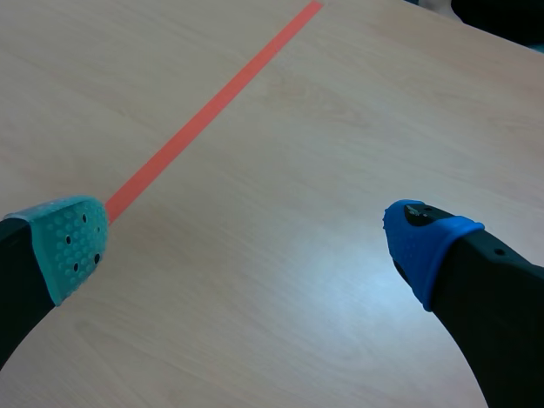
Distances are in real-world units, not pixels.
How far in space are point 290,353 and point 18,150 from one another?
33.3 cm

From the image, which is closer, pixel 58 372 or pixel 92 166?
pixel 58 372

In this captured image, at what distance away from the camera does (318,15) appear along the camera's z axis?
495 millimetres

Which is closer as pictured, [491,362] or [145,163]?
[491,362]

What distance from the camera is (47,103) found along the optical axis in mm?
381

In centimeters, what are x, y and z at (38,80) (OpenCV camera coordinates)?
(-27.3, -14.5, 39.8)

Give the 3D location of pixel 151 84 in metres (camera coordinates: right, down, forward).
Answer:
(-0.144, -0.142, 0.404)

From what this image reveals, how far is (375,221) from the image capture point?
0.331 m

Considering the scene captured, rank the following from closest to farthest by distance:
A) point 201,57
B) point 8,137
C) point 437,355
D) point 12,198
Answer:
point 437,355 → point 12,198 → point 8,137 → point 201,57

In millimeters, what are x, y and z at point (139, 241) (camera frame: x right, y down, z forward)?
(-119, 34, 307)

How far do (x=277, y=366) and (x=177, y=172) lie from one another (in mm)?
204

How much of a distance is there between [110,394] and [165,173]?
0.641 ft

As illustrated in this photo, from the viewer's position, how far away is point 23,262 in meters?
0.079

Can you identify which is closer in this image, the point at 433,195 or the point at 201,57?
the point at 433,195

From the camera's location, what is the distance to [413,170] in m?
0.363

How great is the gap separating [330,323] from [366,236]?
90mm

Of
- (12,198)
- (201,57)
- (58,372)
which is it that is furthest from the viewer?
(201,57)

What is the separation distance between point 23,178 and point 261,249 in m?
0.242

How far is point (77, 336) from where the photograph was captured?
0.265 metres

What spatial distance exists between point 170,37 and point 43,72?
0.158 meters

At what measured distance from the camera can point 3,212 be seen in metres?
0.314

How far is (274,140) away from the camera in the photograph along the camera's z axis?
1.223 feet

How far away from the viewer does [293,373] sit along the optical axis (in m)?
0.261
